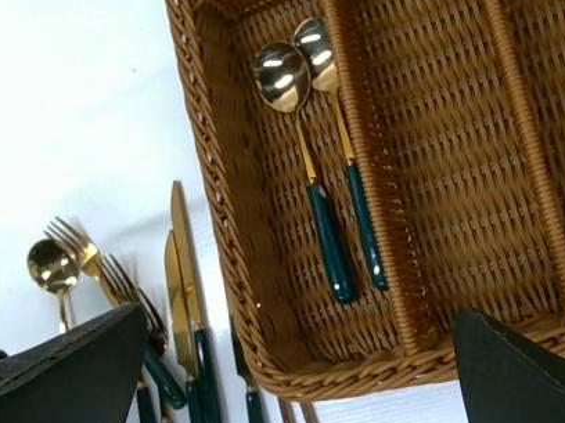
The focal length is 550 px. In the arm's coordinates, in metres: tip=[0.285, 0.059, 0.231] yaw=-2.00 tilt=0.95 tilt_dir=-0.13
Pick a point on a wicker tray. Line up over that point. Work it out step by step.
Wicker tray: pixel (544, 78)
Where the gripper would land: (438, 287)
Offset right in the picture ≈ 0.064 m
Offset up in the picture ≈ 0.125 m
Picture right, in the arm's axes = (cos(yaw), sin(yaw)) = (cos(-2.00), sin(-2.00)) = (-0.416, -0.909)
Picture up, in the arm's axes = (-sin(yaw), cos(yaw)) = (0.909, -0.416)
Move = offset right × picture right + offset up × picture up = 0.064 × (-0.416, -0.909) + 0.125 × (0.909, -0.416) = (0.087, -0.110) m
Target = tip + move = (0.285, 0.059) + (0.087, -0.110) = (0.372, -0.051) m
Length of the move = √(0.087² + (-0.110)²) = 0.140 m
Lined up before the move (within 0.02 m)? 0.140 ≥ 0.02, so no
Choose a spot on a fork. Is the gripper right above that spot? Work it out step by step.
Fork: pixel (71, 237)
Where the gripper would land: (438, 287)
Offset right in the picture ≈ -0.305 m
Offset up in the picture ≈ 0.036 m
Picture right, in the arm's axes = (cos(yaw), sin(yaw)) = (cos(-2.00), sin(-2.00)) = (-0.416, -0.909)
Picture up, in the arm's axes = (-sin(yaw), cos(yaw)) = (0.909, -0.416)
Move = offset right × picture right + offset up × picture up = -0.305 × (-0.416, -0.909) + 0.036 × (0.909, -0.416) = (0.160, 0.262) m
Target = tip + move = (0.285, 0.059) + (0.160, 0.262) = (0.445, 0.321) m
Length of the move = √(0.160² + 0.262²) = 0.307 m
Lined up (within 0.02 m)? 0.307 ≥ 0.02, so no
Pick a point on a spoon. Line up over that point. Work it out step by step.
Spoon: pixel (280, 67)
Where the gripper would land: (438, 287)
Offset right in the picture ≈ -0.097 m
Offset up in the picture ≈ 0.144 m
Picture right, in the arm's axes = (cos(yaw), sin(yaw)) = (cos(-2.00), sin(-2.00)) = (-0.416, -0.909)
Picture up, in the arm's axes = (-sin(yaw), cos(yaw)) = (0.909, -0.416)
Move = offset right × picture right + offset up × picture up = -0.097 × (-0.416, -0.909) + 0.144 × (0.909, -0.416) = (0.171, 0.028) m
Target = tip + move = (0.285, 0.059) + (0.171, 0.028) = (0.456, 0.087) m
Length of the move = √(0.171² + 0.028²) = 0.173 m
Lined up before the move (within 0.02 m)? 0.173 ≥ 0.02, so no
